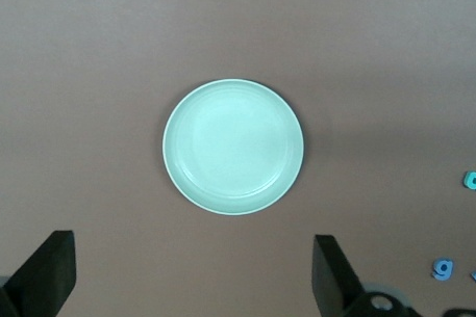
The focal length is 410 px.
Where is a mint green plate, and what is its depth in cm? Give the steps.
Position in the image: (233, 147)
Edges: (163, 147), (302, 147)
Apparent size = 302 - 163 = 139 px
Real size ≈ 19.9 cm
Distance = focal length · real size / apparent size = 410 · 19.9 / 139 = 58.7 cm
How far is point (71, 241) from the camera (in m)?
0.147
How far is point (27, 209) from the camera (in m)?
0.622
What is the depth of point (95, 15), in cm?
57.5
